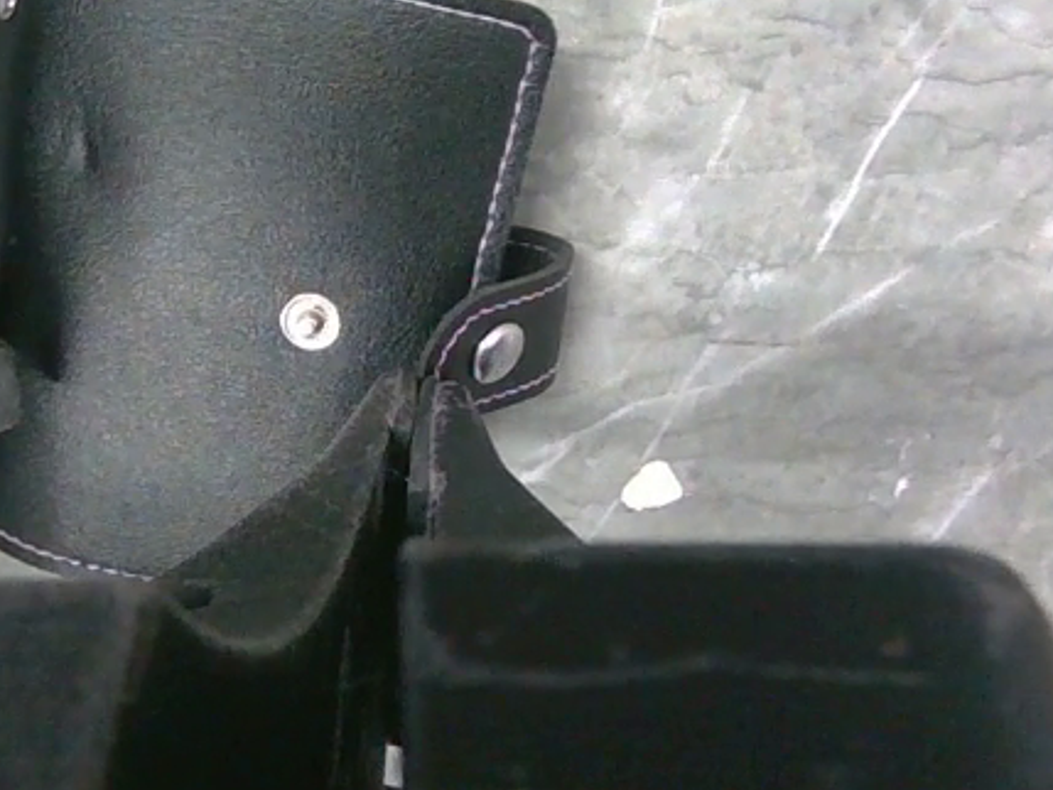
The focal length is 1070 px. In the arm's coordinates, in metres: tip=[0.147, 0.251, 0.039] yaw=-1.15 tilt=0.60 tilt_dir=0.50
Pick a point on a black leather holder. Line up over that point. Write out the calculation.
Black leather holder: pixel (268, 79)
Where the gripper would land: (444, 334)
Error right in the picture: about -0.023 m
Error up in the picture: about 0.045 m
Picture right, in the arm's axes = (cos(yaw), sin(yaw)) = (cos(-1.15), sin(-1.15)) = (0.408, -0.913)
Picture up, in the arm's axes = (-sin(yaw), cos(yaw)) = (0.913, 0.408)
Move = error right * picture right + error up * picture up = -0.023 * (0.408, -0.913) + 0.045 * (0.913, 0.408) = (0.032, 0.039) m
New position = tip + move = (0.147, 0.251) + (0.032, 0.039) = (0.179, 0.290) m
Length of the move = sqrt(0.032^2 + 0.039^2) = 0.050 m
Lined up to begin with (within 0.02 m)? 0.050 >= 0.02, so no
